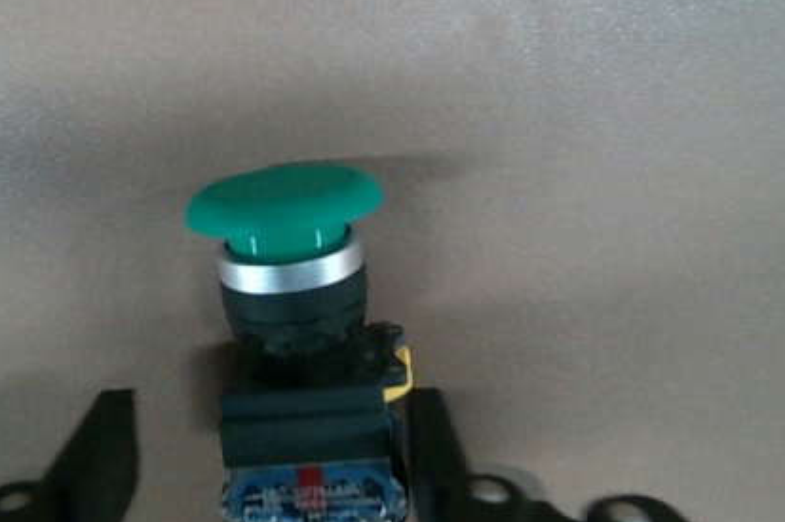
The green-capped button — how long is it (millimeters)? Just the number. 36
